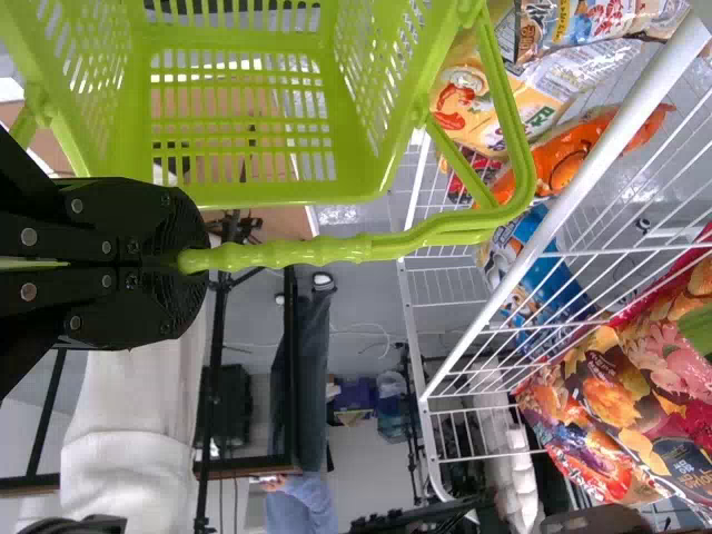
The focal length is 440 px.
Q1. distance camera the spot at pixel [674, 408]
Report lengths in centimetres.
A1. 40.0 centimetres

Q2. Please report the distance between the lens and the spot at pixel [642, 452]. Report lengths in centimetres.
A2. 46.4 centimetres

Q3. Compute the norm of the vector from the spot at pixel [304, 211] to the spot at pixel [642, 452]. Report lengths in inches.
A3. 49.4 inches

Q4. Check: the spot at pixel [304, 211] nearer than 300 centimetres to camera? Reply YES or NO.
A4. YES

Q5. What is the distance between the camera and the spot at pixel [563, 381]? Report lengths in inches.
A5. 22.3 inches

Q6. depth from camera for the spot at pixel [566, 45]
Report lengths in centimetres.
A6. 33.0 centimetres

